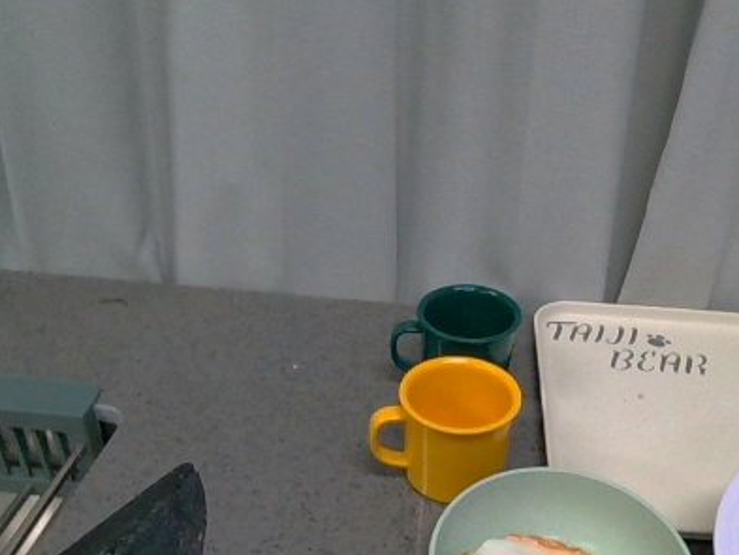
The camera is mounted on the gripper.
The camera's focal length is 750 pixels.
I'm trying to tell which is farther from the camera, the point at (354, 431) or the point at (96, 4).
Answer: Between the point at (354, 431) and the point at (96, 4), the one lying at greater depth is the point at (96, 4).
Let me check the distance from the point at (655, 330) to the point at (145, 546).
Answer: The distance separating the point at (655, 330) and the point at (145, 546) is roughly 638mm.
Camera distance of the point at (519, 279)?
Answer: From the lens, the point at (519, 279) is about 676mm away.
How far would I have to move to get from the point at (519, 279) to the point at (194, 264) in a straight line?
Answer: From the point at (519, 279) to the point at (194, 264) it is 303mm.
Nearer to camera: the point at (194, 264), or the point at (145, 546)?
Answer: Of the point at (194, 264) and the point at (145, 546), the one in front from the camera's view is the point at (145, 546).
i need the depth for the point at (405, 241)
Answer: Seen from the camera, the point at (405, 241) lies at a depth of 682mm.
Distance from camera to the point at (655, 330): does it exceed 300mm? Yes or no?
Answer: yes
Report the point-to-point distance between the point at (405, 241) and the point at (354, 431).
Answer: Measured point to point, the point at (405, 241) and the point at (354, 431) are 208mm apart.
